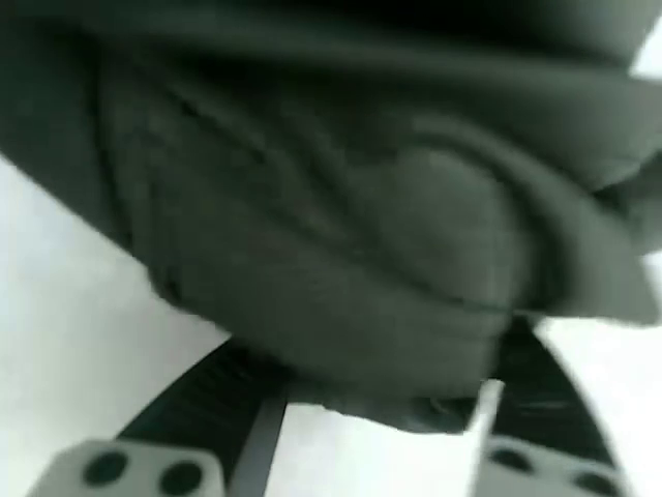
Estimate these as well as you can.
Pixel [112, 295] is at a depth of 14.0 centimetres.
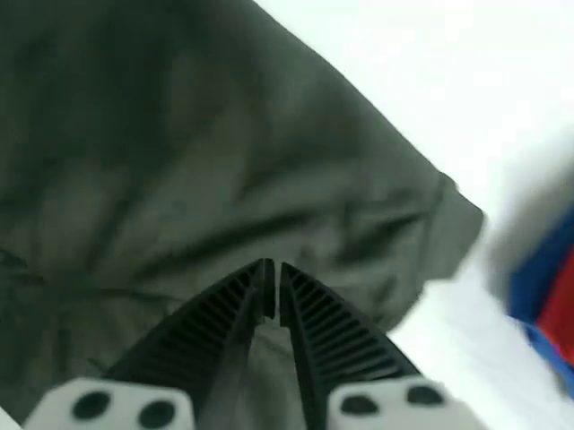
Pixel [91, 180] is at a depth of 17.9 centimetres.
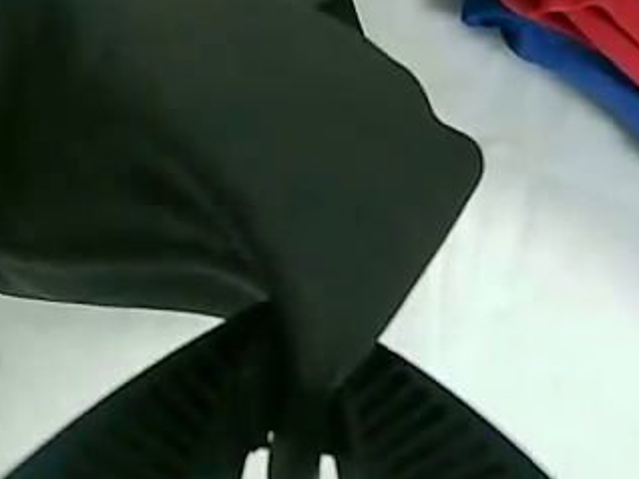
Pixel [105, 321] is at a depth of 22.2 centimetres.
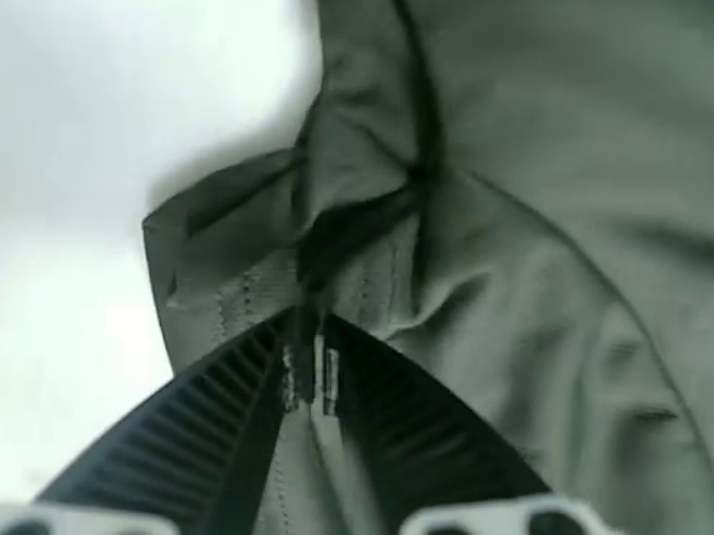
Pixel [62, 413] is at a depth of 16.2 centimetres.
